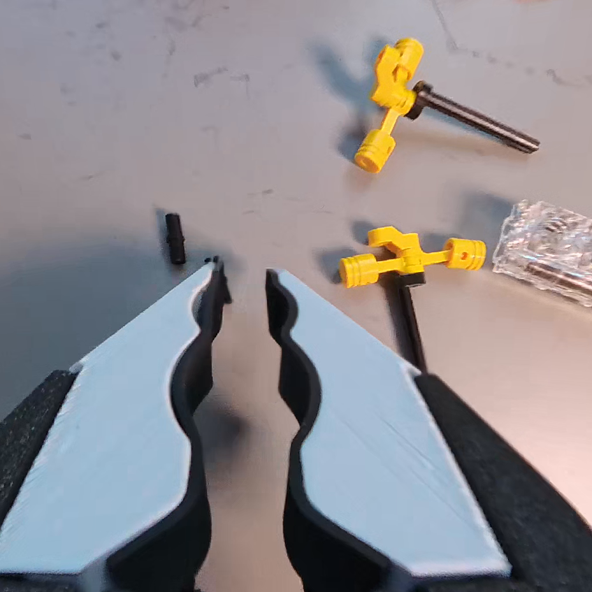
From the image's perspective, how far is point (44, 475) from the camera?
71mm

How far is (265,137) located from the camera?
17.5 cm

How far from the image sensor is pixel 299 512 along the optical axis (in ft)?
0.230

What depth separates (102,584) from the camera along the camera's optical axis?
0.059 metres

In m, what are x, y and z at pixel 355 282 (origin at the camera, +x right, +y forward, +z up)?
(0.018, 0.165, 0.004)

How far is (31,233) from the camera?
159 mm

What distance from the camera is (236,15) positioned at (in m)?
0.180

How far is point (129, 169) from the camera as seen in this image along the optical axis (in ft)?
0.546

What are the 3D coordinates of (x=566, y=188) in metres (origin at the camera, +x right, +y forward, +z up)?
(0.091, 0.188, 0.036)

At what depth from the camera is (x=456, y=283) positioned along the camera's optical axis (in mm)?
177

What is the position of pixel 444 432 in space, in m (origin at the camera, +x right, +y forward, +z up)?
(0.024, 0.085, -0.023)

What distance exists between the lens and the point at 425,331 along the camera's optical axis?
0.568ft
